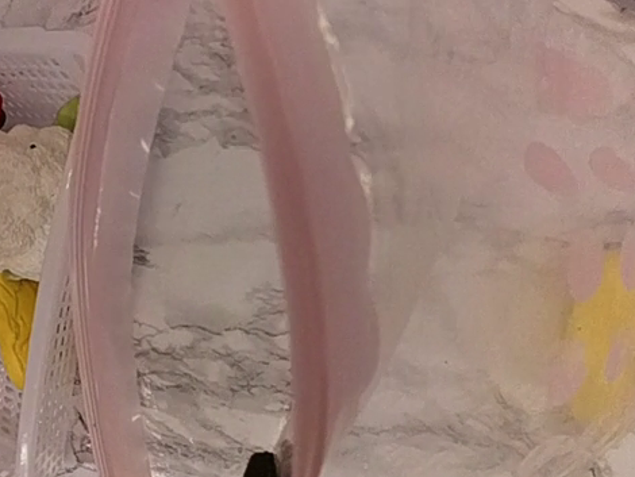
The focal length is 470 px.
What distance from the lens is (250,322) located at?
1.019 ft

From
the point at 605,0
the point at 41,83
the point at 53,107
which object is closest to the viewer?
the point at 41,83

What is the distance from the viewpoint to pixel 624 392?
0.903ft

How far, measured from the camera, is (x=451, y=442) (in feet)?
0.947

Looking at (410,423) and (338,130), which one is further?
(338,130)

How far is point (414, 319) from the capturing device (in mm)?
303

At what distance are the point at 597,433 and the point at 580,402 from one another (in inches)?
1.30

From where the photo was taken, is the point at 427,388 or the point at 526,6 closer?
the point at 427,388

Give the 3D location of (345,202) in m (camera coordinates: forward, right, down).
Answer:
(0.316, 0.019, -0.025)

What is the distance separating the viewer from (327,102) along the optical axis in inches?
12.76

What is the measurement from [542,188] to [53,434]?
38.2 cm

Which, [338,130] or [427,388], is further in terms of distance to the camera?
[338,130]

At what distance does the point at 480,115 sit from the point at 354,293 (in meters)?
0.154

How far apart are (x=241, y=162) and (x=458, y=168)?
152 mm

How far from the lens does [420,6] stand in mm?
323

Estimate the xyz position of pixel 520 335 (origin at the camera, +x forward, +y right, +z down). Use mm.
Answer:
(293, 139, 65)

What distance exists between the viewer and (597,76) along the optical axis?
310 mm

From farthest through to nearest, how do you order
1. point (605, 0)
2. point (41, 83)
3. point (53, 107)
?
1. point (605, 0)
2. point (53, 107)
3. point (41, 83)

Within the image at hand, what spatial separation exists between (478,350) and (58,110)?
34.3 cm

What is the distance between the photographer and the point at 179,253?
1.048ft

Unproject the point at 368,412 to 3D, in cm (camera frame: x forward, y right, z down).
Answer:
(29.7, 3.6, 11.6)

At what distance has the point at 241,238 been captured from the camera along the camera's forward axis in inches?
12.51

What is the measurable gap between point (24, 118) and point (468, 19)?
365 mm
